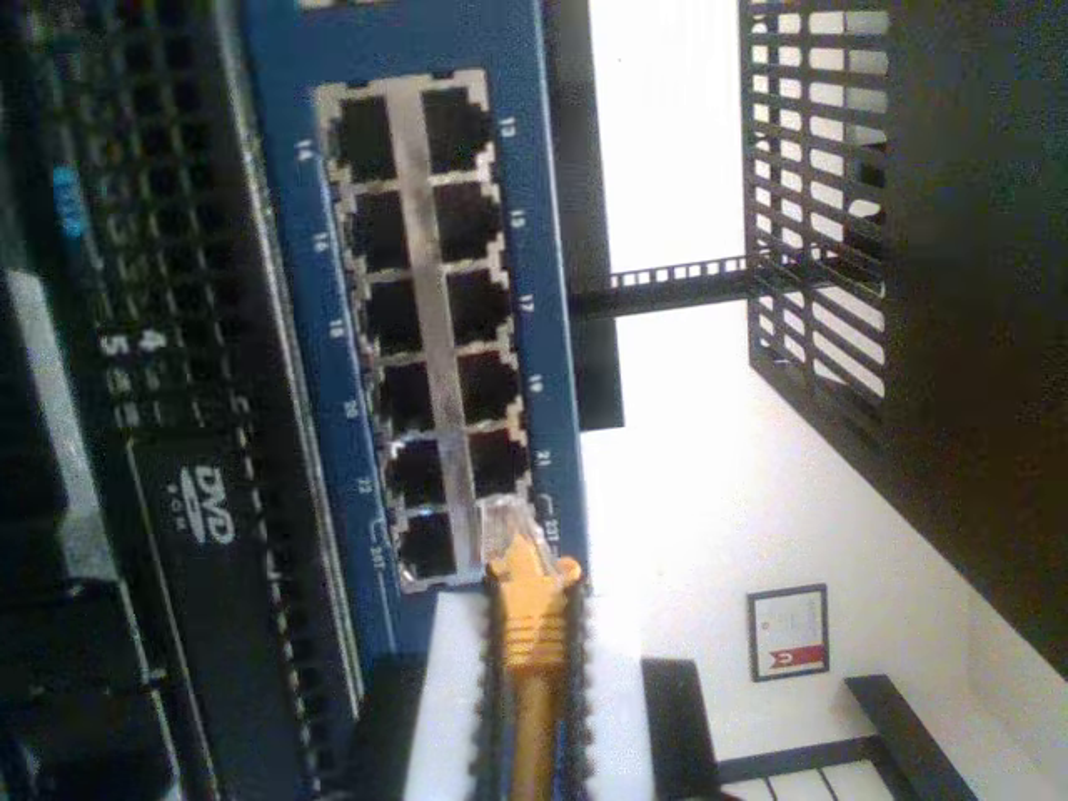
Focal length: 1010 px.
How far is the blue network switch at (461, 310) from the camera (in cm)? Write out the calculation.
Actual size ≈ 4.3 cm
Edge pixels: (298, 336), (564, 294)
Size in pixels = √((564 - 298)² + (336 - 294)²) = 269 px
Distance from the camera = focal length × actual size / size in pixels = 1010 × 4.3 / 269 = 16.1 cm
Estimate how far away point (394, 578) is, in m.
0.176
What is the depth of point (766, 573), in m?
2.173
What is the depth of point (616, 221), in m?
2.039
